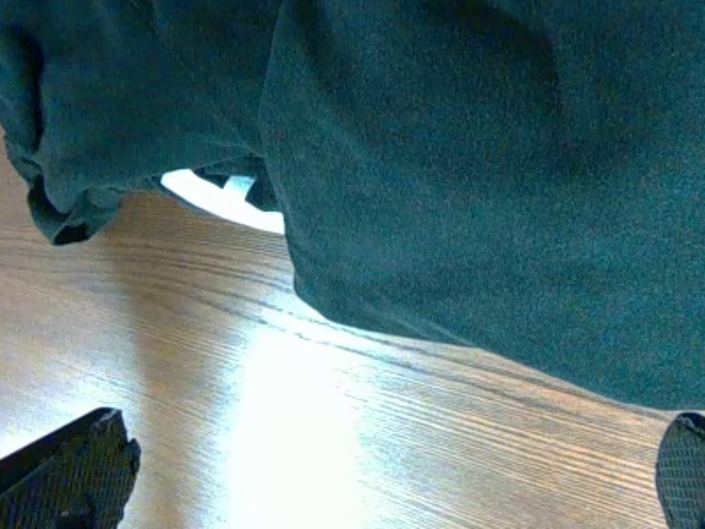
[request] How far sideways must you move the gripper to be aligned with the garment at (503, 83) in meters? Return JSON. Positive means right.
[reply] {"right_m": 0.029}
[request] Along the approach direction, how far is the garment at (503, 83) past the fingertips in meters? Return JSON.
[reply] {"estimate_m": 0.086}
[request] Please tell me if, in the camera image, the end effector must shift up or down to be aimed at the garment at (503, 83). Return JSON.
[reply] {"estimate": "up"}
